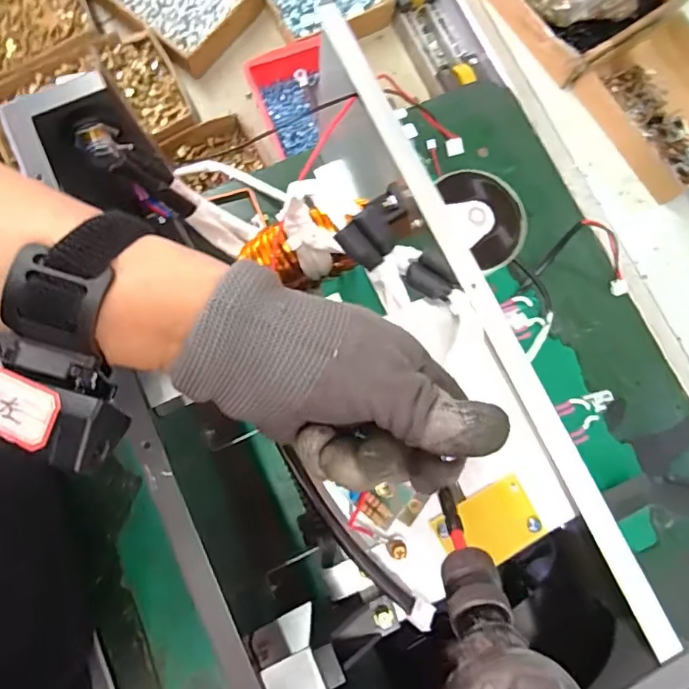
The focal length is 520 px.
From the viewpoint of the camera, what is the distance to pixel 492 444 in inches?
8.17

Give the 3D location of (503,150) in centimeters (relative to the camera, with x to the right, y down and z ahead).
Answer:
(17.6, -21.5, 55.5)

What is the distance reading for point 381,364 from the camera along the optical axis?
8.15 inches

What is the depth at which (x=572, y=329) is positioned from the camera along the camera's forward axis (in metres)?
0.535

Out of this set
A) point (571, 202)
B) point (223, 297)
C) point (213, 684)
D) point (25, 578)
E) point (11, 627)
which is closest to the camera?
point (223, 297)

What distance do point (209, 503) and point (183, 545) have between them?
0.607 feet

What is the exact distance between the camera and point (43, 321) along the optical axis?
0.202 meters

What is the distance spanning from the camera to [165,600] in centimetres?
49.8

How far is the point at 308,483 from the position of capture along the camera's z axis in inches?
11.99

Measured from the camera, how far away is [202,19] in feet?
2.109

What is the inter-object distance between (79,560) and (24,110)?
365 millimetres

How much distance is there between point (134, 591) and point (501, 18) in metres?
0.706

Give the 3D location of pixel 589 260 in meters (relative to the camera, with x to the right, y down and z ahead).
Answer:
(0.259, -0.090, 0.541)

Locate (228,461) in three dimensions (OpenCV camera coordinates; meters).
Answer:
(-0.100, 0.099, 0.466)

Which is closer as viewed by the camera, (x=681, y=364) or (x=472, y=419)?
(x=472, y=419)

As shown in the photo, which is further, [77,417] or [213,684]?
[213,684]

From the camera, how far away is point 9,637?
0.924ft

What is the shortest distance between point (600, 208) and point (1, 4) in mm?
781

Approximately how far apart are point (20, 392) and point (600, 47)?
24.01 inches

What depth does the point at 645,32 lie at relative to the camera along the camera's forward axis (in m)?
0.561

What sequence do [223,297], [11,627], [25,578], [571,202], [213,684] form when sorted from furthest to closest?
[571,202]
[213,684]
[25,578]
[11,627]
[223,297]

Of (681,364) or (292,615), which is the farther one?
(681,364)

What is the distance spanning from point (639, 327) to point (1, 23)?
84.1cm
